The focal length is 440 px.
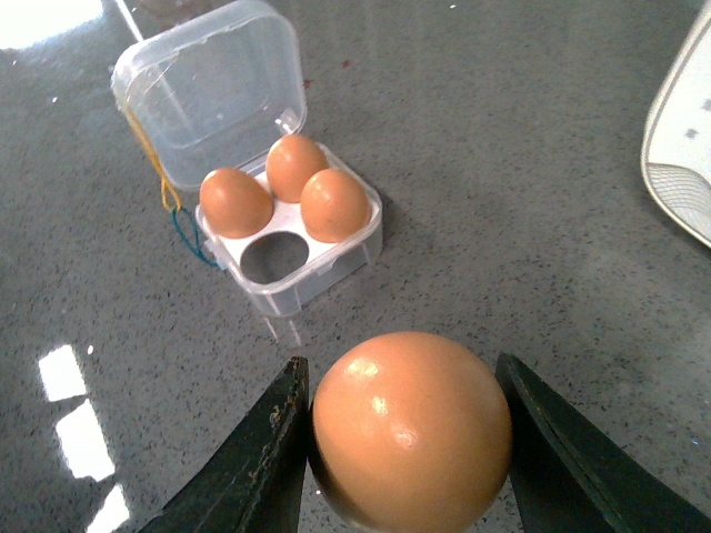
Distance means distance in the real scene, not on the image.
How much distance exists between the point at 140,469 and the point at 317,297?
0.135 metres

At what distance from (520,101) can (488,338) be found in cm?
22.2

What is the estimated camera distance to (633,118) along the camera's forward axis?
1.089 ft

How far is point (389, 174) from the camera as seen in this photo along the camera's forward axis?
335mm

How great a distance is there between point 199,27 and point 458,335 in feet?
0.686

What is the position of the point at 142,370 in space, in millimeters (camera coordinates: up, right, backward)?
(-60, -129, -266)

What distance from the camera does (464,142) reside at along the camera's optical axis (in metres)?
0.345

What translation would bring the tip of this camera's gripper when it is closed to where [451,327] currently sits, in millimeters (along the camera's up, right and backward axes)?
(-9, 47, -155)

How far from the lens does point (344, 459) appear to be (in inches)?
3.07

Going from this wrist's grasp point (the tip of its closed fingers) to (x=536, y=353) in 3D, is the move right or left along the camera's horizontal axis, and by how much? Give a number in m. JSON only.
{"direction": "right", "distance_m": 0.089}

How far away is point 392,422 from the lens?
0.249 ft

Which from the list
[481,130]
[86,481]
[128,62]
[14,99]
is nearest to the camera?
[128,62]

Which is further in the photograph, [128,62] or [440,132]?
[440,132]

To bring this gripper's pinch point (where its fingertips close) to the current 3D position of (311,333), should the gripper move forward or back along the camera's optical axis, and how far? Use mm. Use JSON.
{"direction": "forward", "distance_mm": 164}

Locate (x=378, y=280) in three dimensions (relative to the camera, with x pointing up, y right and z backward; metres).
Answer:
(-0.005, 0.014, -0.281)

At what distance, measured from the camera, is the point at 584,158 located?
316mm

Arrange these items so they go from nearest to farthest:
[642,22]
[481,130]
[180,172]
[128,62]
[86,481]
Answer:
[128,62], [86,481], [180,172], [481,130], [642,22]

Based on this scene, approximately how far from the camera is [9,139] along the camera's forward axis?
0.444 meters

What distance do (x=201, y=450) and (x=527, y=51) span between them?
1.380ft

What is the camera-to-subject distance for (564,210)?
0.292m

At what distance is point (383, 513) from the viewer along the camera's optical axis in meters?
0.075

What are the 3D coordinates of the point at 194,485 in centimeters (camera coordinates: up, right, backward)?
(-3.1, -2.3, -6.4)

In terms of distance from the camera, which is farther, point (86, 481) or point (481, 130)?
point (481, 130)

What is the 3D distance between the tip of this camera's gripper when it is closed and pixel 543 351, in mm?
168

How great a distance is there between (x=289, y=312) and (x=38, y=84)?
0.470 metres

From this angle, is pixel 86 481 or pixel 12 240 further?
pixel 12 240

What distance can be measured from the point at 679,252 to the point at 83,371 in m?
0.369
